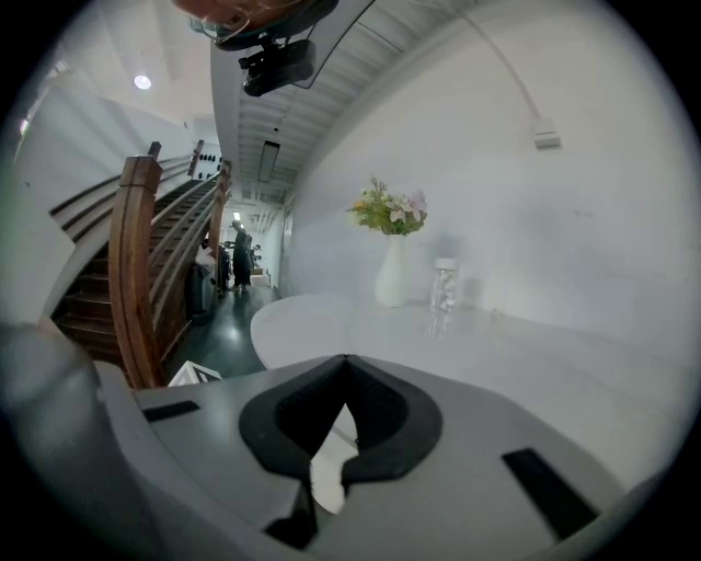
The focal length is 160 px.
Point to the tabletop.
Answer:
[526, 351]

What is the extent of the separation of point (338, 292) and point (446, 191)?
1001 mm

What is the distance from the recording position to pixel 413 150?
2.310 ft

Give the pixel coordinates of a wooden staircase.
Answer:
(131, 263)

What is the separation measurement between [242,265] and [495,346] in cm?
428.2

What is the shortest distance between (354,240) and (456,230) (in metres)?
0.711

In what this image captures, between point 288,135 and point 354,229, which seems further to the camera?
point 288,135

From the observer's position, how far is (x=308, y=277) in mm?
1991

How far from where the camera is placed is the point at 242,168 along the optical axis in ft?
8.666

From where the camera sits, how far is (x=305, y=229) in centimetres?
221.2

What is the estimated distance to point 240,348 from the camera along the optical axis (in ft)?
4.502

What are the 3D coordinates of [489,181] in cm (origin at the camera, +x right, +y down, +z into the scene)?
(49.5, -32.6, 42.9)

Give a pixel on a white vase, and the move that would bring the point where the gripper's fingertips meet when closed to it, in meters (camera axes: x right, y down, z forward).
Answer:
[391, 275], offset (0.128, -0.050, 0.340)

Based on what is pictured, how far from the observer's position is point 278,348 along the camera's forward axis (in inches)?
7.91

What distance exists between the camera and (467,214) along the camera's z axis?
51.1 cm

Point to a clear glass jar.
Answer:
(444, 284)

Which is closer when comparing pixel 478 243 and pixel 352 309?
pixel 352 309

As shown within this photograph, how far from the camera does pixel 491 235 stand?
441mm

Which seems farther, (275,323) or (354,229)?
(354,229)

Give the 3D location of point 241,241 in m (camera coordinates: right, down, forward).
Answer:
(-2.427, -0.754, 3.390)

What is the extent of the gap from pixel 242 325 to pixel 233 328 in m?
0.121
